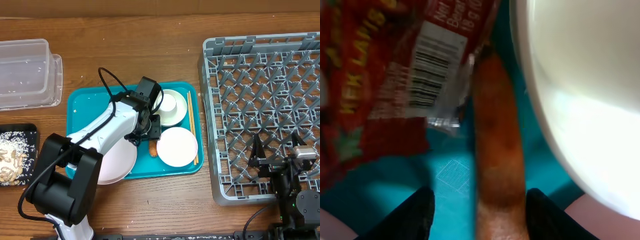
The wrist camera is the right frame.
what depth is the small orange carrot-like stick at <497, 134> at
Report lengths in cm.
7.3
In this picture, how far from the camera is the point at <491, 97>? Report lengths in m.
0.073
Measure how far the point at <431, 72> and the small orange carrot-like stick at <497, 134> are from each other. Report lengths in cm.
3.1
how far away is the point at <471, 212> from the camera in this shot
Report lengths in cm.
10.7
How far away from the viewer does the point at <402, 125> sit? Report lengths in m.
0.074
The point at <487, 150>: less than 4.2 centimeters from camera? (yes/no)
No
